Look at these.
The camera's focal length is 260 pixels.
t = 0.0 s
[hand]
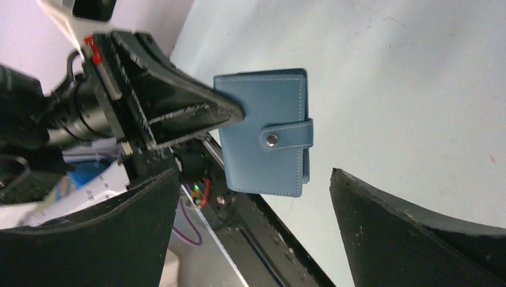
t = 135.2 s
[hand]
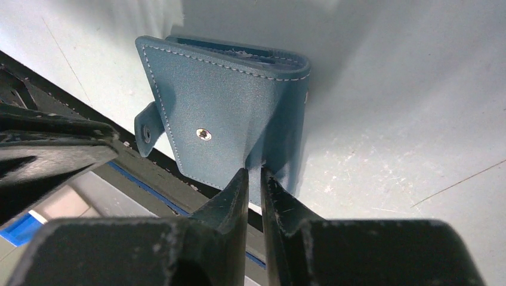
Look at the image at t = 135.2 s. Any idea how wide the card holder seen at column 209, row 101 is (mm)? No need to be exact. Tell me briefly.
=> Roughly 73 millimetres.
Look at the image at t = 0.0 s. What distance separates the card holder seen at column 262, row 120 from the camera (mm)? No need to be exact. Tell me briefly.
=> It's 220 millimetres away.
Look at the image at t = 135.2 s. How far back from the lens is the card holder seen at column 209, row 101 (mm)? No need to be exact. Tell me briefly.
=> 115 millimetres.
